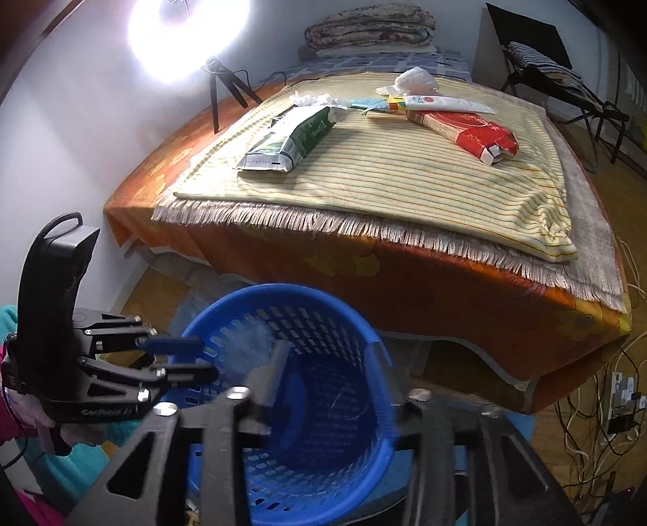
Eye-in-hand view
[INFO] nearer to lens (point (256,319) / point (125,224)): Point (256,319)
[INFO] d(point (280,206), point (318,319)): 13.1 cm
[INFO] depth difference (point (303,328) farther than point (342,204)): 10.7 cm
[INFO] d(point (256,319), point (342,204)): 17.4 cm
